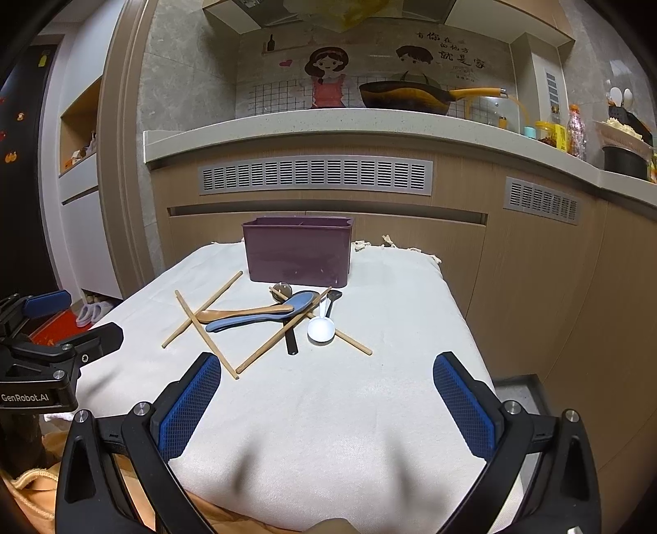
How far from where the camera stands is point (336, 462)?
0.528 ft

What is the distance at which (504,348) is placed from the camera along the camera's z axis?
640mm

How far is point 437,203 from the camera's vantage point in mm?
518

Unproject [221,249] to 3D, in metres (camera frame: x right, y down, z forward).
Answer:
(-0.267, -0.074, 0.601)

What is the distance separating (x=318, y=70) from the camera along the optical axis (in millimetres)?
851

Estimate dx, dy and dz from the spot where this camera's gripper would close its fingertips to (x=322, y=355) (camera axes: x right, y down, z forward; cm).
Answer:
(-0.6, 5.0, 15.0)

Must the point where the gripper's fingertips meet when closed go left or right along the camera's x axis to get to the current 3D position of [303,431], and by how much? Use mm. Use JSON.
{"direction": "left", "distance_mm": 22}

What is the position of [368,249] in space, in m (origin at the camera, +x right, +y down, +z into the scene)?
(0.094, -0.069, 0.573)

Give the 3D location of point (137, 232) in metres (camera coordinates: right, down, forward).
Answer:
(-0.558, -0.138, 0.581)

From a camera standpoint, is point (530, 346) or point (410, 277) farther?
point (530, 346)

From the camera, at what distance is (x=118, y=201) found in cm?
51.3

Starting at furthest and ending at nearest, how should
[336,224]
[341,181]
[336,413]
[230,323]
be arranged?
[341,181] → [336,224] → [230,323] → [336,413]

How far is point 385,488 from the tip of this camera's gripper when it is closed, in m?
0.127

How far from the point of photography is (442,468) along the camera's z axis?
5.72 inches

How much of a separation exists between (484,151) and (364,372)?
0.539 m

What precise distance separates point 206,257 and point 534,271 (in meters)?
0.859

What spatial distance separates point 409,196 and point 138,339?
1.909 feet

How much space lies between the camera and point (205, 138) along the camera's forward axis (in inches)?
20.15

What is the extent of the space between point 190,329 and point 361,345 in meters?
0.233

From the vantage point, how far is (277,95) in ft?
3.049

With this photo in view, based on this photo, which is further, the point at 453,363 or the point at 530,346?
the point at 530,346

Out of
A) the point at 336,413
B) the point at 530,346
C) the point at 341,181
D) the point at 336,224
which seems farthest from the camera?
the point at 530,346

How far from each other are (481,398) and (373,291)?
348 millimetres

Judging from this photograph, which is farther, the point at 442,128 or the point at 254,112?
the point at 254,112

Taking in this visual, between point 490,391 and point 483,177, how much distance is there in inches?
22.32

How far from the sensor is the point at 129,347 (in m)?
0.261

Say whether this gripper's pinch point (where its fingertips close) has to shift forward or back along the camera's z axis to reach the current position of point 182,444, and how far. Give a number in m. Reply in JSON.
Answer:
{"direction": "back", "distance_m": 0.064}
